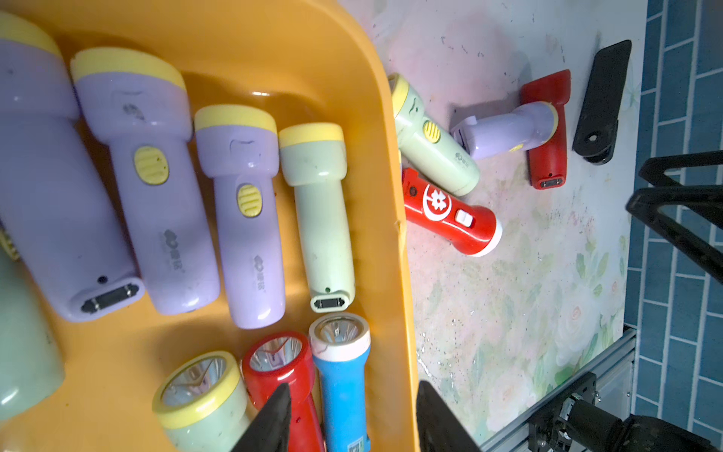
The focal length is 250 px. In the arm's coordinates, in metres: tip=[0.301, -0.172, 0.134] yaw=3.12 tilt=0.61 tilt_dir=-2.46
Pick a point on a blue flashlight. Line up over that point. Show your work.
Blue flashlight: at (340, 336)
Spot straight below the gripper: (283, 298)
Offset right in the picture ≈ 0.032 m
Offset up in the picture ≈ -0.022 m
Picture right, in the arm's axes = (cos(yaw), sin(yaw)) = (cos(3.12), sin(3.12)) = (-1.000, 0.022)
Picture up, in the arm's axes = (-sin(yaw), cos(yaw)) = (-0.022, -1.000)
Move = offset right · picture right + offset up · picture up = 0.032 · (-1.000, 0.022) + (-0.022) · (-0.022, -1.000) = (-0.032, 0.023) m
Target = tip + move = (0.301, -0.172) + (-0.032, 0.023) = (0.269, -0.149) m
Distance to move = √((-0.032)² + 0.023²) = 0.039 m
Lined up already (within 0.02 m)? 0.039 ≥ 0.02, so no
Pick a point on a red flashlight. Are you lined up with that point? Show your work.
Red flashlight: at (277, 361)
Spot straight below the gripper: (283, 298)
Offset right in the picture ≈ -0.011 m
Offset up in the picture ≈ -0.030 m
Picture right, in the arm's axes = (cos(yaw), sin(yaw)) = (cos(3.12), sin(3.12)) = (-1.000, 0.022)
Picture up, in the arm's axes = (-sin(yaw), cos(yaw)) = (-0.022, -1.000)
Move = offset right · picture right + offset up · picture up = -0.011 · (-1.000, 0.022) + (-0.030) · (-0.022, -1.000) = (0.012, 0.030) m
Target = tip + move = (0.301, -0.172) + (0.012, 0.030) = (0.313, -0.142) m
Distance to move = √(0.012² + 0.030²) = 0.032 m
Lined up (within 0.02 m)? 0.032 ≥ 0.02, so no
